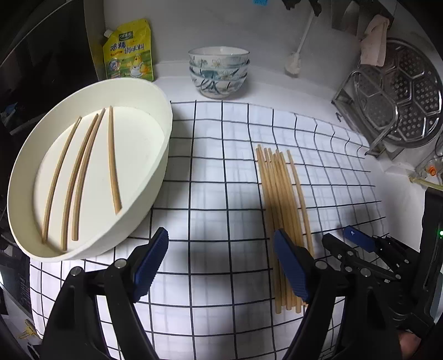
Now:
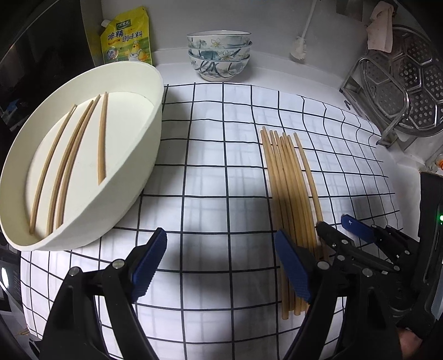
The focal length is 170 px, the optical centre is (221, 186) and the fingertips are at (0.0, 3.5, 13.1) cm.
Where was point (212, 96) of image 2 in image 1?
[212, 114]
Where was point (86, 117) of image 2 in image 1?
[93, 130]
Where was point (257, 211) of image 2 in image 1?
[253, 222]
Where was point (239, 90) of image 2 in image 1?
[237, 108]
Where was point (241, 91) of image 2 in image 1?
[239, 109]
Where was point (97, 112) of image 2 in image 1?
[104, 126]
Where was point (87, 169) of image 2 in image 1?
[99, 183]
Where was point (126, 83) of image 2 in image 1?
[130, 99]
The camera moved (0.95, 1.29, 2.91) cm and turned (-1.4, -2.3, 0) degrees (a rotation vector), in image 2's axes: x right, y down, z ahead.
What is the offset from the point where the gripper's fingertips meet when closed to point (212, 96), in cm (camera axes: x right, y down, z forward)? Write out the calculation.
Same point in image 1: (212, 114)
Lens distortion: too large to triangulate
Estimated depth: about 24.6 cm
Right of the camera: about -1.4 cm
Down from the camera: about -14.4 cm
Offset = (right, down, depth) - fingertips = (-1.4, -14.4, 24.6) - (0.0, 3.5, 13.1) = (-1.4, -17.9, 11.5) cm
Between the fingers? no
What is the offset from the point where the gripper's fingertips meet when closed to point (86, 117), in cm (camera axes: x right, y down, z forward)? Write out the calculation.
Same point in image 1: (93, 130)
Lens distortion: too large to triangulate
Estimated depth: about 18.9 cm
Right of the camera: about -21.3 cm
Down from the camera: about -10.8 cm
Offset = (right, down, depth) - fingertips = (-21.3, -10.8, 18.9) - (0.0, 3.5, 13.1) = (-21.3, -14.3, 5.8) cm
Between the fingers? no
